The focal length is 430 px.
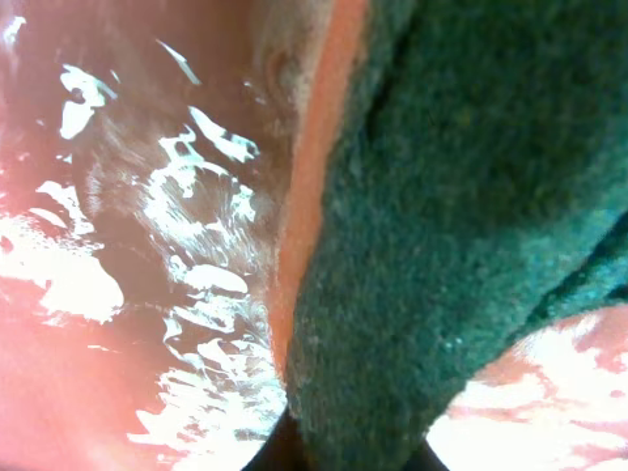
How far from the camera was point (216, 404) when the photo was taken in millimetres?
108

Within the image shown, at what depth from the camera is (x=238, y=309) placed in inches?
3.50

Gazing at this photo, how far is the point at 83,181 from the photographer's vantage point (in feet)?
0.24

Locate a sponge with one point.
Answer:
(501, 223)

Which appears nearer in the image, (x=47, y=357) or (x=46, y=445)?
(x=47, y=357)

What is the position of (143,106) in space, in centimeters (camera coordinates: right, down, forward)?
(-2.5, -1.9, 6.5)

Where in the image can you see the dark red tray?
(58, 196)

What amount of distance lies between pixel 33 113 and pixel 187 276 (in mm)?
37

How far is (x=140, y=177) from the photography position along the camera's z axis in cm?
7.2

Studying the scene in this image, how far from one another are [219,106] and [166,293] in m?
0.04

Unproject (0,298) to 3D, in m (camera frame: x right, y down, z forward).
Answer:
(-0.066, 0.014, 0.095)

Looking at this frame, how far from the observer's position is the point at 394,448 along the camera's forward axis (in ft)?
0.20

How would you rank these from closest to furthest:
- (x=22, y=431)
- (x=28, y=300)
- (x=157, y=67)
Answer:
(x=157, y=67)
(x=28, y=300)
(x=22, y=431)

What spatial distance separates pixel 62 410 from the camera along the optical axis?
11.6 cm

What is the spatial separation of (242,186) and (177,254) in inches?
0.80

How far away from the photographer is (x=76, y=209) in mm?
78

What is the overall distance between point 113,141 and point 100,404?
0.252ft

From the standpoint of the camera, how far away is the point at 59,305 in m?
0.09

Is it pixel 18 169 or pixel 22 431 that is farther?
pixel 22 431
